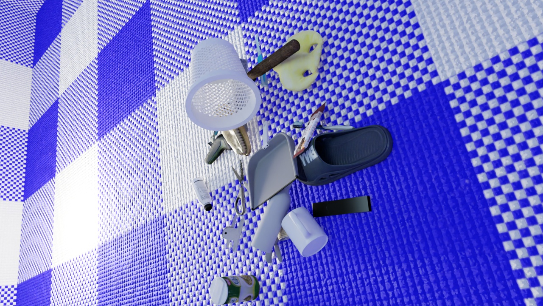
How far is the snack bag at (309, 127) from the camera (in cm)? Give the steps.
Edges: (323, 103), (296, 156)
True size across the view ≈ 14.4 cm
Size in pixels = √((323 - 296)² + (156 - 103)²) = 59 px
Focal length ≈ 390 px
Depth = focal length × true size / size in pixels = 390 × 14.4 / 59 = 95.2 cm
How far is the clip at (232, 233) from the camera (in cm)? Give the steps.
Edges: (236, 215), (226, 248)
True size across the view ≈ 9.9 cm
Size in pixels = √((236 - 226)² + (248 - 215)²) = 34 px
Depth = focal length × true size / size in pixels = 390 × 9.9 / 34 = 113.6 cm
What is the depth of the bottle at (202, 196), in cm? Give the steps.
Edges: (196, 178), (209, 210)
True size across the view ≈ 11.1 cm
Size in pixels = √((209 - 196)² + (210 - 178)²) = 35 px
Depth = focal length × true size / size in pixels = 390 × 11.1 / 35 = 123.7 cm
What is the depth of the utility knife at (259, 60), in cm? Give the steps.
Edges: (256, 34), (264, 86)
True size across the view ≈ 15.8 cm
Size in pixels = √((264 - 256)² + (86 - 34)²) = 53 px
Depth = focal length × true size / size in pixels = 390 × 15.8 / 53 = 116.3 cm
